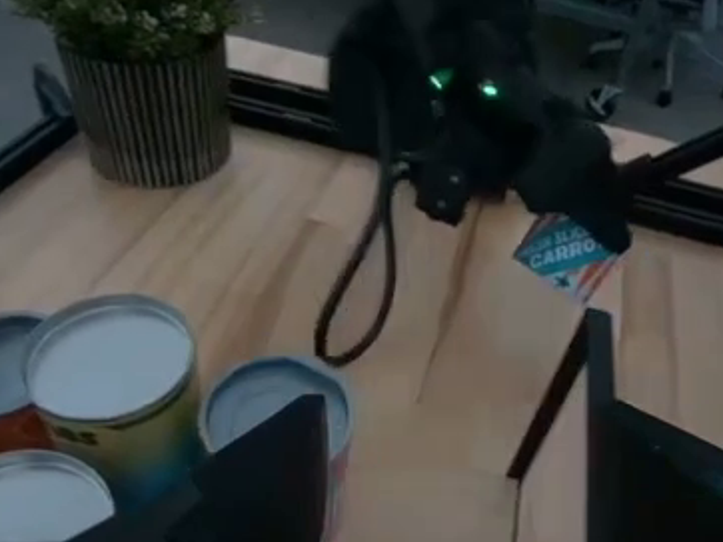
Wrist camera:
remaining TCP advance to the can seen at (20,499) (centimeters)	9.0
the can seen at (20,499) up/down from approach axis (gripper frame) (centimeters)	down 7.7
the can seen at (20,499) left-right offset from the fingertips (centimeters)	left 14.6
